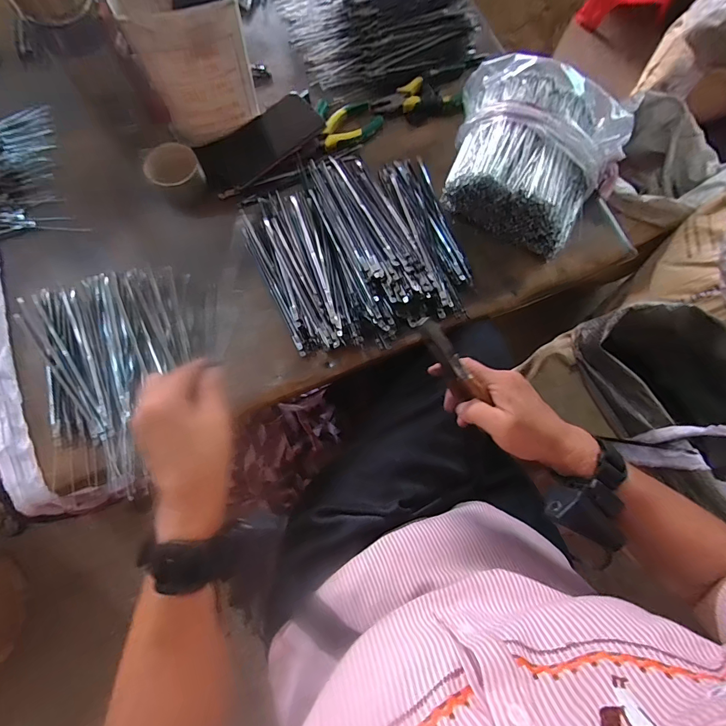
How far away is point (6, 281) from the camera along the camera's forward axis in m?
0.47

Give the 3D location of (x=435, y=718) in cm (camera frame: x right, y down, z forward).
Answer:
(3.8, 18.7, 20.0)

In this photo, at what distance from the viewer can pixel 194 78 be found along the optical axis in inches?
17.36

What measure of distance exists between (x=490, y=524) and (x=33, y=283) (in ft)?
1.99

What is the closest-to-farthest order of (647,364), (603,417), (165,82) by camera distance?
(165,82), (603,417), (647,364)

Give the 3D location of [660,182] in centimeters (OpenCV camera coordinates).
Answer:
(80.1, -48.6, 102.7)

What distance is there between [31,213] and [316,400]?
0.64 meters

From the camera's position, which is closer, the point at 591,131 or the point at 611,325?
the point at 591,131

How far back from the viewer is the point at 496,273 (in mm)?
513

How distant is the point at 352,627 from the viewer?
1.046ft

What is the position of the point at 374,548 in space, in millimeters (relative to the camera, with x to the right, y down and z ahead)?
(12, 193, 398)

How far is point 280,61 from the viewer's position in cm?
57.3

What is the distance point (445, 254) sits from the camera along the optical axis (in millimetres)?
487

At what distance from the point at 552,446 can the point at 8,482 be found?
1.817 ft

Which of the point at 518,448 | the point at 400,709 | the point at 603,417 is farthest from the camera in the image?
the point at 603,417

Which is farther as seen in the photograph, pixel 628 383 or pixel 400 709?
pixel 628 383

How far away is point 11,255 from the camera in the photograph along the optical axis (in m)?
0.48

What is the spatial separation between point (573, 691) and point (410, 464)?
226mm

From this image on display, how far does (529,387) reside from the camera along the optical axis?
360 millimetres

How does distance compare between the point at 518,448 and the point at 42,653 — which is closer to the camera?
the point at 518,448

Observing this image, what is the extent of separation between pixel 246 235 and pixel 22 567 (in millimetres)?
1078

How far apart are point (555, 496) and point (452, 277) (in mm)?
274

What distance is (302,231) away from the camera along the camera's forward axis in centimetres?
47.2
